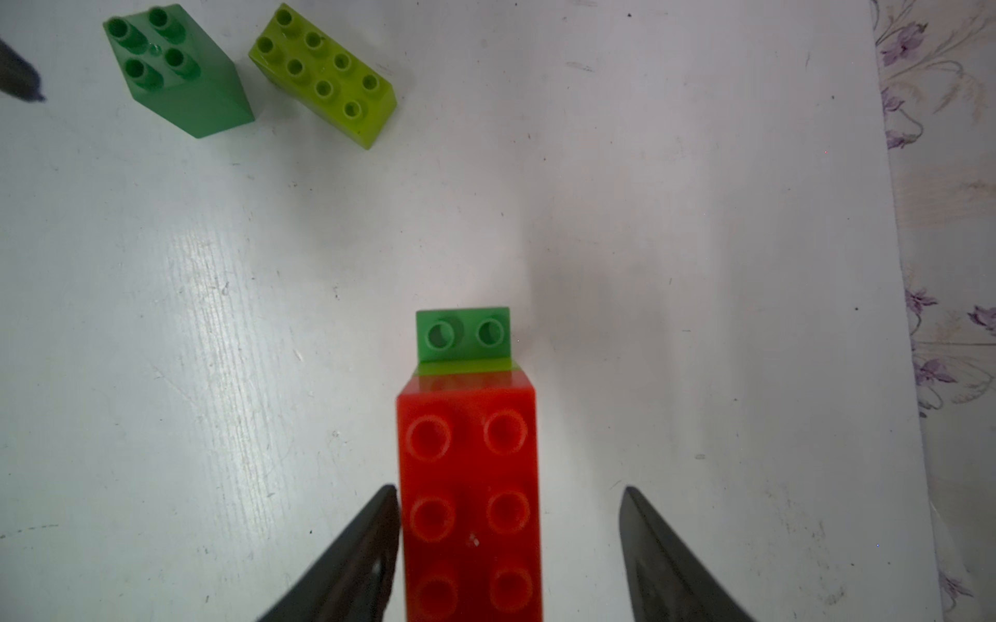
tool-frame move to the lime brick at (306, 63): Left: 0.103 meters; up: 0.113 meters; forward: 0.150 meters
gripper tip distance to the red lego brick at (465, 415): 0.035 meters
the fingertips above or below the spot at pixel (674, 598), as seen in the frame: Above
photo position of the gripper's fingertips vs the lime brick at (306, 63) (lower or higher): Lower
